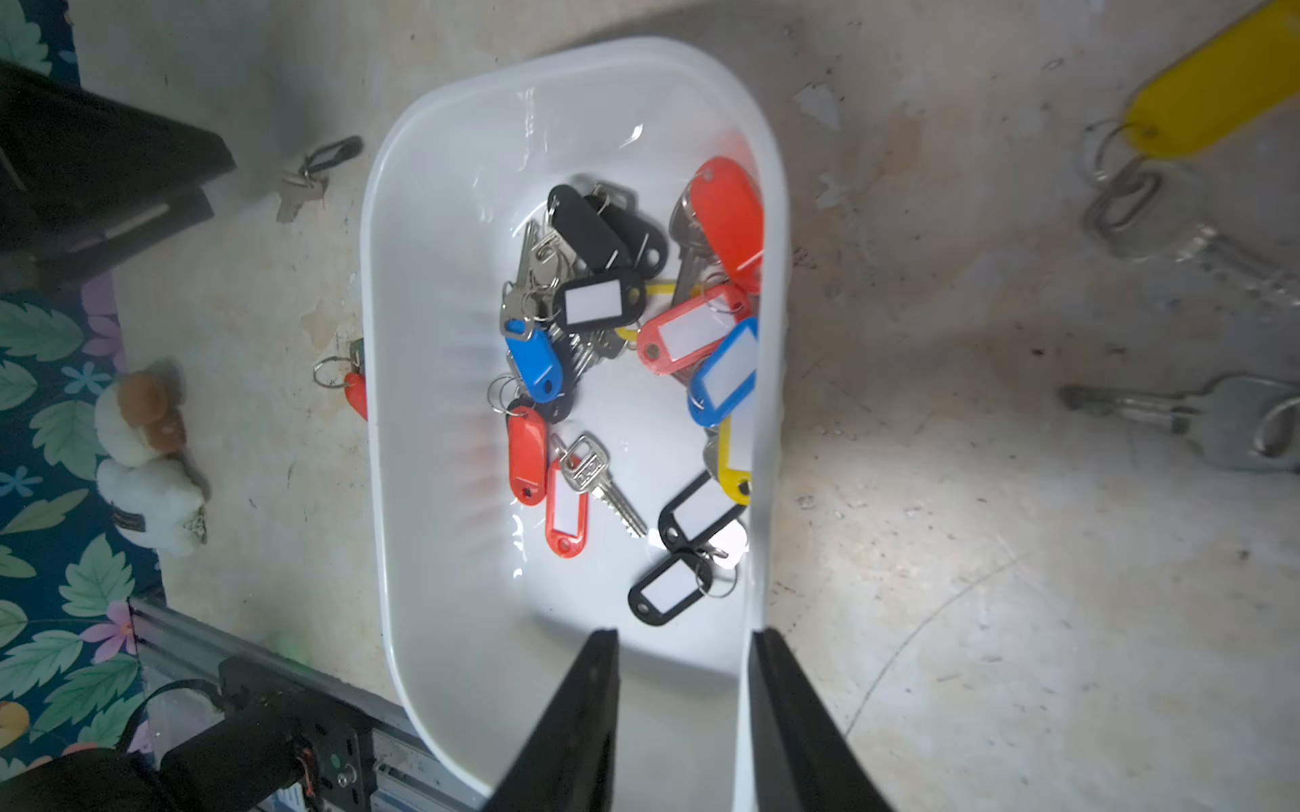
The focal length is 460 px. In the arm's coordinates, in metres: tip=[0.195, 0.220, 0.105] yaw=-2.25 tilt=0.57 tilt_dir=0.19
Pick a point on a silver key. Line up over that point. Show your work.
Silver key: pixel (589, 478)
Spot straight below the gripper: (773, 509)
Offset right in the image: about -0.084 m
Offset up in the image: about 0.003 m
Image right, in the arm's axes = (cos(yaw), sin(yaw)) = (cos(-2.25), sin(-2.25)) = (-0.628, -0.778)
Image up, in the arm's axes = (-sin(yaw), cos(yaw)) = (0.778, -0.628)
Move = offset right * image right + offset up * image up = -0.084 * (-0.628, -0.778) + 0.003 * (0.778, -0.628) = (0.055, 0.063) m
Target = tip + move = (0.195, 0.220) + (0.055, 0.063) = (0.250, 0.283) m
Length of the move = sqrt(0.055^2 + 0.063^2) = 0.084 m
Already lined up (within 0.02 m)? 0.084 >= 0.02, so no
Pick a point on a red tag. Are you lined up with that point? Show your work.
Red tag: pixel (525, 427)
Spot straight below the gripper: (773, 509)
Offset right in the image: about -0.115 m
Offset up in the image: about 0.024 m
Image right, in the arm's axes = (cos(yaw), sin(yaw)) = (cos(-2.25), sin(-2.25)) = (-0.628, -0.778)
Image up, in the arm's axes = (-sin(yaw), cos(yaw)) = (0.778, -0.628)
Move = offset right * image right + offset up * image up = -0.115 * (-0.628, -0.778) + 0.024 * (0.778, -0.628) = (0.091, 0.074) m
Target = tip + move = (0.195, 0.220) + (0.091, 0.074) = (0.286, 0.294) m
Length of the move = sqrt(0.091^2 + 0.074^2) = 0.117 m
Lined up (within 0.02 m)? 0.117 >= 0.02, so no
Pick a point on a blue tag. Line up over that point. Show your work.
Blue tag: pixel (535, 353)
Spot straight below the gripper: (773, 509)
Offset right in the image: about -0.108 m
Offset up in the image: about 0.058 m
Image right, in the arm's axes = (cos(yaw), sin(yaw)) = (cos(-2.25), sin(-2.25)) = (-0.628, -0.778)
Image up, in the arm's axes = (-sin(yaw), cos(yaw)) = (0.778, -0.628)
Move = offset right * image right + offset up * image up = -0.108 * (-0.628, -0.778) + 0.058 * (0.778, -0.628) = (0.113, 0.048) m
Target = tip + move = (0.195, 0.220) + (0.113, 0.048) = (0.308, 0.268) m
Length of the move = sqrt(0.113^2 + 0.048^2) = 0.123 m
Already lined up (within 0.02 m)? 0.123 >= 0.02, so no
